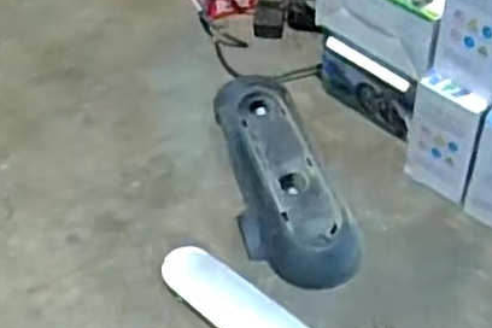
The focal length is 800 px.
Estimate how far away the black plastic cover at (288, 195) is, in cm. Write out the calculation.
Endpoints: (222, 85), (330, 288)
Actual size: about 25.0 cm
Size in pixels = sqrt((330 - 222)^2 + (288 - 85)^2) = 230 px
Distance = focal length * actual size / size in pixels = 800 * 25.0 / 230 = 87.0 cm
